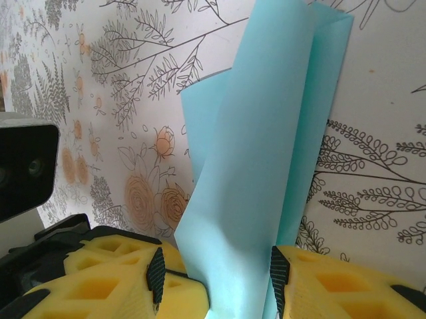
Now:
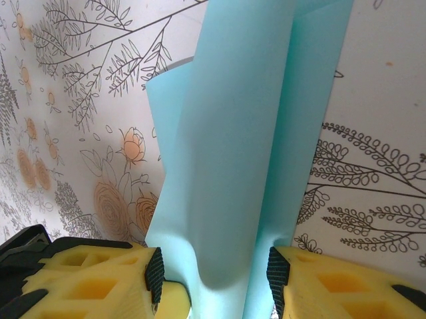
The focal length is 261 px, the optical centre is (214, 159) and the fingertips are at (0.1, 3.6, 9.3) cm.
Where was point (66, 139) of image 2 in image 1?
[107, 138]
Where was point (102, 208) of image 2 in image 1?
[132, 199]
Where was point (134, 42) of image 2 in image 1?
[174, 55]
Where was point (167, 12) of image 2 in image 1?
[202, 32]
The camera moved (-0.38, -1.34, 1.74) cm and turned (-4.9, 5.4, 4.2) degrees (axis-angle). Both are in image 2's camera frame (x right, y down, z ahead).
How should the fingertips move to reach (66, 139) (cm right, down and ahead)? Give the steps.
Same point in image 1: (107, 138)
Lens distortion: small
Without the rotation = (107, 138) rotated by (4.9, -5.4, -4.2) degrees = (74, 123)
Shift in y = 123 - 139 = -16 px
Pixels from centre = 123 - 159 = -36 px
Depth = (focal length · move down - pixels from centre · move ahead) / shift = (261 · (-1.34) - (-36) · 1.74) / (-16) = (-349.74 - (-62.64)) / (-16) = -287.1 / (-16) = 17.9 cm
Right of the camera ≈ -10.3 cm
Down from the camera ≈ -1.3 cm
From the fingertips = (right, down, depth) - fingertips = (-10.3, -1.3, 17.9) - (0.1, 3.6, 9.3) = (-10.4, -4.9, 8.6) cm
Would the fingertips close on that exact spot? no
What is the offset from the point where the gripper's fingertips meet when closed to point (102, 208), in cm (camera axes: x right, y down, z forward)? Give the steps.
Same point in image 1: (132, 199)
Lens distortion: small
Without the rotation = (132, 199) rotated by (4.9, -5.4, -4.2) degrees = (108, 184)
Shift in y = 184 - 208 = -24 px
Pixels from centre = 184 - 159 = 25 px
Depth = (focal length · move down - pixels from centre · move ahead) / shift = (261 · (-1.34) - 25 · 1.74) / (-24) = (-349.74 - 43.5) / (-24) = -393.24 / (-24) = 16.4 cm
Right of the camera = (x - centre x) · depth / focal length = (102 - 214) · 16.4 / 261 = -7.0 cm
Down from the camera = (y - centre y) · depth / focal length = (208 - 159) · 16.4 / 261 = 3.1 cm
From the fingertips = (right, down, depth) - fingertips = (-7.0, 3.1, 16.4) - (0.1, 3.6, 9.3) = (-7.1, -0.5, 7.1) cm
Would the fingertips close on that exact spot? no
